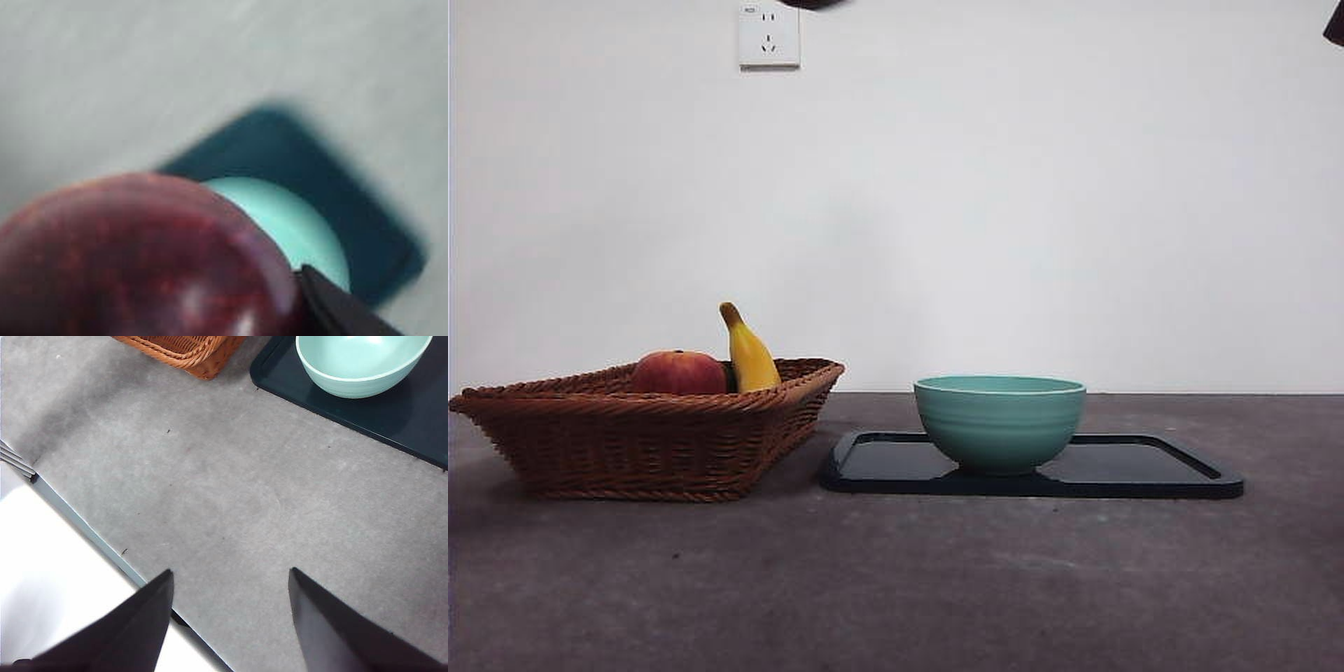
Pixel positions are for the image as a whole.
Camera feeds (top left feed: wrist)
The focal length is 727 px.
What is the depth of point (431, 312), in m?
0.489
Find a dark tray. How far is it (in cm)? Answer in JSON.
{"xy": [371, 229], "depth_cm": 51.3}
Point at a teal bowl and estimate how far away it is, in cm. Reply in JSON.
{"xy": [297, 219], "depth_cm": 51.2}
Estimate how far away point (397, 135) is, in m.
0.559
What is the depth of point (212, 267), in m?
0.100
